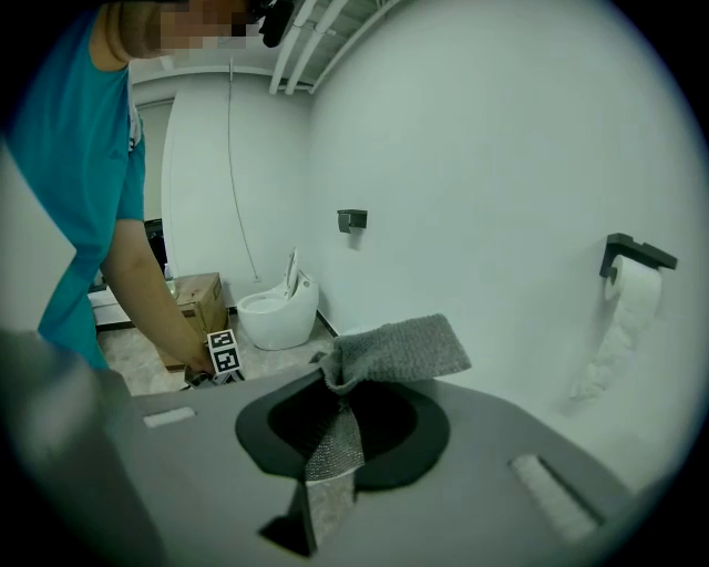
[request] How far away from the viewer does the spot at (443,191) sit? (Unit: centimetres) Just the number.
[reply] 51.6
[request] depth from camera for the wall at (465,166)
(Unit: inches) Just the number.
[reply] 16.7
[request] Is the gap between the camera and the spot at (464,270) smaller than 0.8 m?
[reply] yes
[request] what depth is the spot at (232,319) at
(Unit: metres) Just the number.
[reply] 1.595
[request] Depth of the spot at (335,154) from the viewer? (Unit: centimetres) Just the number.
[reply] 108.3
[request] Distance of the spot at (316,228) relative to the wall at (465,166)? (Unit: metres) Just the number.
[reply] 1.311
